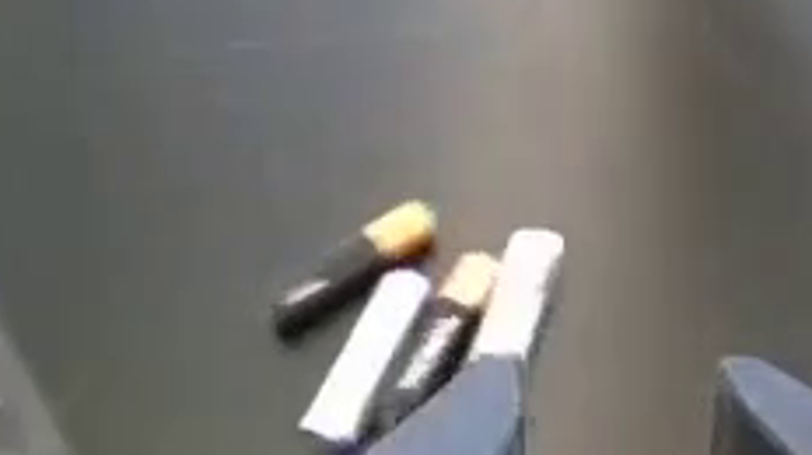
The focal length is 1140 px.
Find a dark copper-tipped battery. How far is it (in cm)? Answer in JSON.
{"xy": [393, 239], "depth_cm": 26.9}
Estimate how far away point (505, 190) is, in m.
0.287
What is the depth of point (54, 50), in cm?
33.4
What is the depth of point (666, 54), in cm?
31.2
